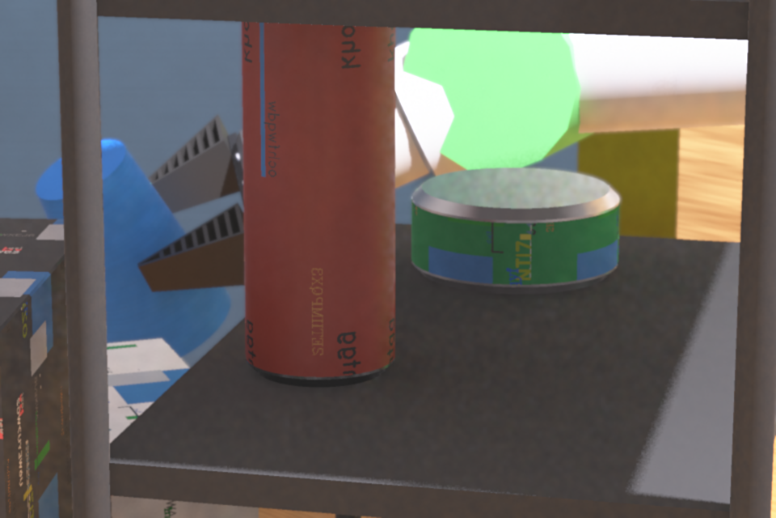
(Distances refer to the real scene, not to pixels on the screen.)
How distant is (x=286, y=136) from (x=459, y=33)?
1.576 feet

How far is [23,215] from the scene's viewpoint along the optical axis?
10.603 feet

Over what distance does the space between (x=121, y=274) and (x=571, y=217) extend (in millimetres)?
423

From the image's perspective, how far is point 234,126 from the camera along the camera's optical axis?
3.199m

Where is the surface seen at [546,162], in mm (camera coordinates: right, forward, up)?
(207, 3206, 127)

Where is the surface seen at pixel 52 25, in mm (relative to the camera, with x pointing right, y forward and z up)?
(-435, 3169, 303)

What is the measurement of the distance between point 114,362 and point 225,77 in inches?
81.09

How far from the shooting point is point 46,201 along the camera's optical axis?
1315 millimetres

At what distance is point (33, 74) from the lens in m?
3.185

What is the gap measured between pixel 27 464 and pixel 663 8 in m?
0.274

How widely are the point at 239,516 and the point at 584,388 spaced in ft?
0.800

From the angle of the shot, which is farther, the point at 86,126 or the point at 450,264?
the point at 450,264

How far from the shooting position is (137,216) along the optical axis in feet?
4.330

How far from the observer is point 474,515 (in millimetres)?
747

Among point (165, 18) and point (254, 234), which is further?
point (254, 234)

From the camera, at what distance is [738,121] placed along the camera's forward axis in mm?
1246

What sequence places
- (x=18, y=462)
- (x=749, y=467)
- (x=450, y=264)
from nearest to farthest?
(x=749, y=467)
(x=18, y=462)
(x=450, y=264)

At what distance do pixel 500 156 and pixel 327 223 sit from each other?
0.478 meters

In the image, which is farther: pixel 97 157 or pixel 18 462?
pixel 18 462

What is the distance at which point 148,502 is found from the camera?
102.7 centimetres

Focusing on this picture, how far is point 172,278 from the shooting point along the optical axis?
4.302 ft

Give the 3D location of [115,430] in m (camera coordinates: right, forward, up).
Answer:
(-0.117, 1.045, -0.074)

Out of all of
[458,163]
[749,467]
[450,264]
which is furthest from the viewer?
[458,163]
